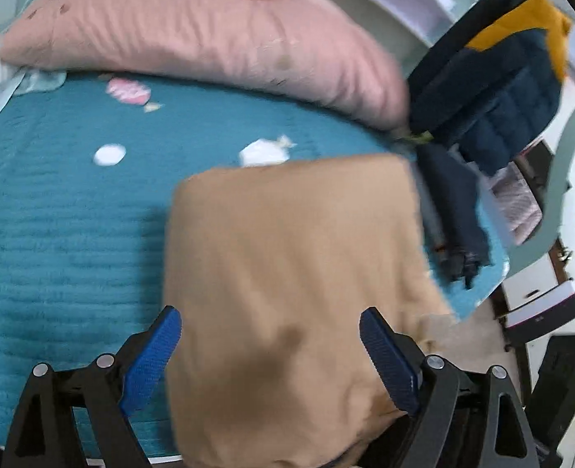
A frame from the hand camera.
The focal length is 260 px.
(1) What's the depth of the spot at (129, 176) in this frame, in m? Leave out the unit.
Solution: 0.279
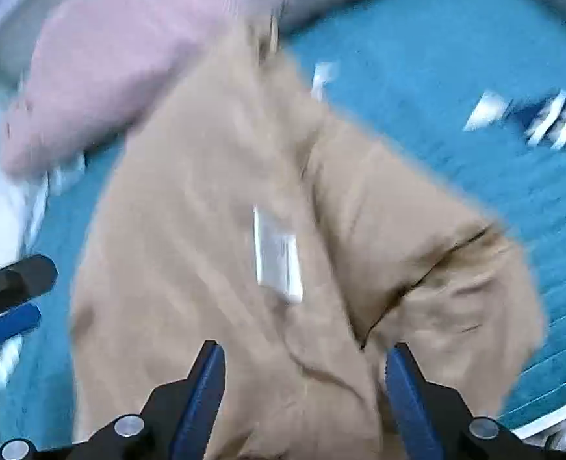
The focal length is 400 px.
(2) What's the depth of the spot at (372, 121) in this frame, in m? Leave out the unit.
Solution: 0.385
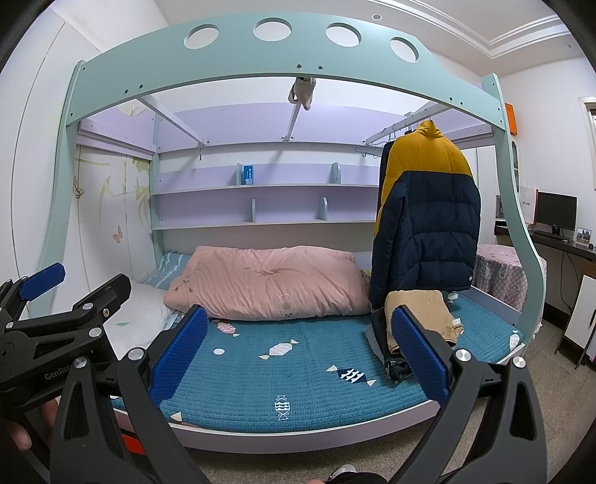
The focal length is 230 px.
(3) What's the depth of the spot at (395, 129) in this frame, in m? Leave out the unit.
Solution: 1.197
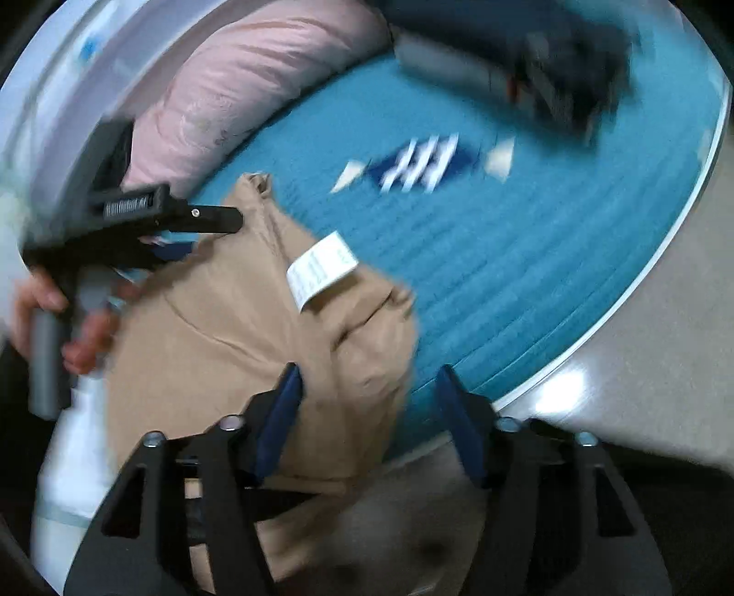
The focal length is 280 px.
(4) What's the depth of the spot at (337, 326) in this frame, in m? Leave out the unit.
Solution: 0.170
